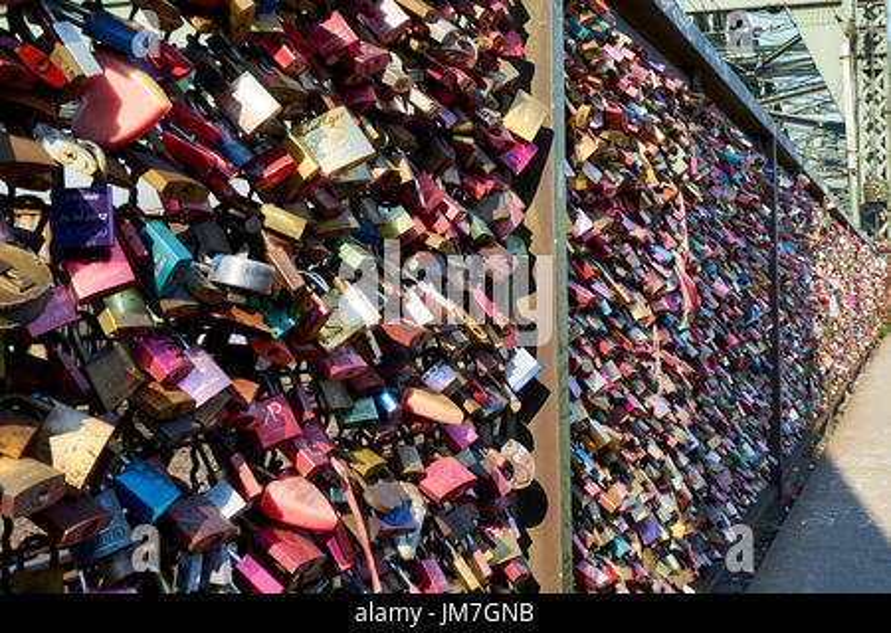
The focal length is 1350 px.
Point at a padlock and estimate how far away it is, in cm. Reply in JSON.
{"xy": [113, 103], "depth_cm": 87.0}
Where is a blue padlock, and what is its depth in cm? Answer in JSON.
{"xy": [165, 258], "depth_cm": 88.6}
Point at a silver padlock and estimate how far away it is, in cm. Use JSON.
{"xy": [242, 273], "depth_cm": 92.8}
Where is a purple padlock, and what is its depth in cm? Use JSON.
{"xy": [82, 218], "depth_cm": 84.1}
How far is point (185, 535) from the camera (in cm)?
90.1
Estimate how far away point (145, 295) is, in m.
0.895
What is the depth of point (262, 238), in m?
1.006
